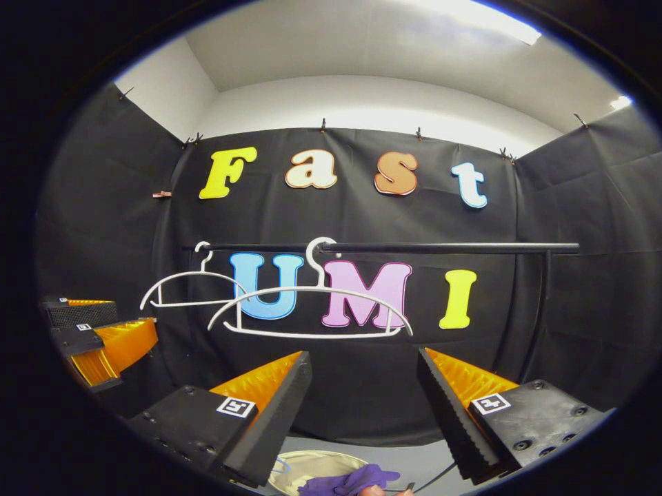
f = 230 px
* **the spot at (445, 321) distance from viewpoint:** 82cm.
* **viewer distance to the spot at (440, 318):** 82cm.
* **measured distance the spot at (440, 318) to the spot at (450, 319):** 6cm.
